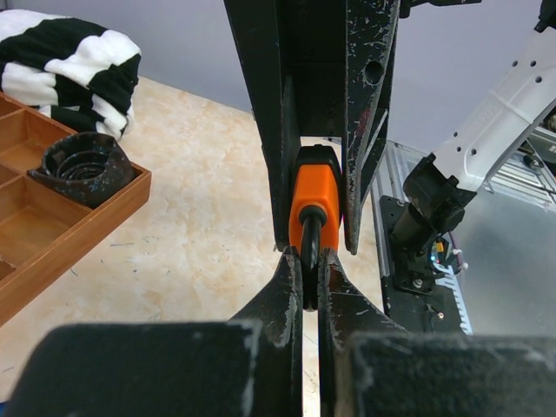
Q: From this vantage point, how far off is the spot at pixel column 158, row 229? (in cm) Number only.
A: 47.1
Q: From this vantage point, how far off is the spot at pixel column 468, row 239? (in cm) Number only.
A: 64.9
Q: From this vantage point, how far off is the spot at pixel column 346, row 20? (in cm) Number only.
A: 15.1
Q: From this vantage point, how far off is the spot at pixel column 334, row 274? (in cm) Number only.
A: 11.3
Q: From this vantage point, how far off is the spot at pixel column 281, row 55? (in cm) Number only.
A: 16.6
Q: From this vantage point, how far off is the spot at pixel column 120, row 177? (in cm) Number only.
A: 43.2
